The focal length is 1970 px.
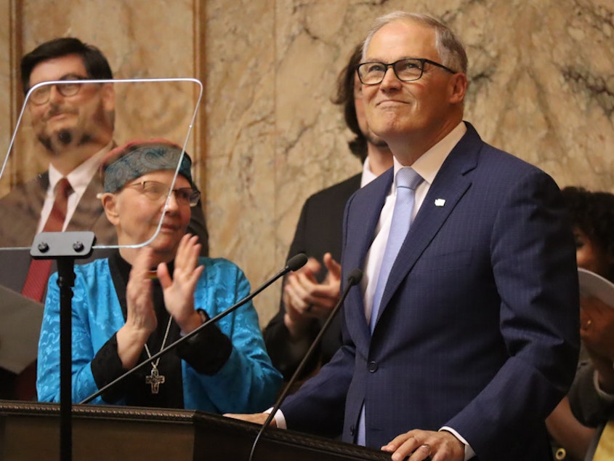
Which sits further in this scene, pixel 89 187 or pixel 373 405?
pixel 373 405

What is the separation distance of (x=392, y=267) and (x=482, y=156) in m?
0.40

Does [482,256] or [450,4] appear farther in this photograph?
[450,4]

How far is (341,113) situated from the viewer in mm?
9766

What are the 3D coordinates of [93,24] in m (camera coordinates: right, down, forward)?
(-1.19, -1.15, 10.97)

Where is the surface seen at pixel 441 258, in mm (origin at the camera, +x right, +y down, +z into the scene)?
(343, 71, 5035)

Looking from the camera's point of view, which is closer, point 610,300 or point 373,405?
point 373,405

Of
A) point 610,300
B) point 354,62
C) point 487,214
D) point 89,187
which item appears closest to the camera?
point 89,187

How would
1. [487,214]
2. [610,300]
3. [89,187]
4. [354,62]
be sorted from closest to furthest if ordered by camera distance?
[89,187] < [487,214] < [610,300] < [354,62]

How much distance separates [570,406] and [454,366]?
2.73 meters

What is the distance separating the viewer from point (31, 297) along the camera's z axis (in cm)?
798

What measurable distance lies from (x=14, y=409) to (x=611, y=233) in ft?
13.3

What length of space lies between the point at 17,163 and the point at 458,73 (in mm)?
1669

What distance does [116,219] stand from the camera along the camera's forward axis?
411 cm

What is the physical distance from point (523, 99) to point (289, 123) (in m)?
1.51

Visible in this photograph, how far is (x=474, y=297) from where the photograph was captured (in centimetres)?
494

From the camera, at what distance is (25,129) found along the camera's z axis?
4.42 meters

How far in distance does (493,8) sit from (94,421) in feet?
18.2

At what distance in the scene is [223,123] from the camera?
1057 centimetres

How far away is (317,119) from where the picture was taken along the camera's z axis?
9.98 meters

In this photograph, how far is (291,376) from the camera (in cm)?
879

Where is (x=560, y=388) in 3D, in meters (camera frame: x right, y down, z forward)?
(0.60, 0.37, 4.66)

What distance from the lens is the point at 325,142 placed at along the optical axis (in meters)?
9.88
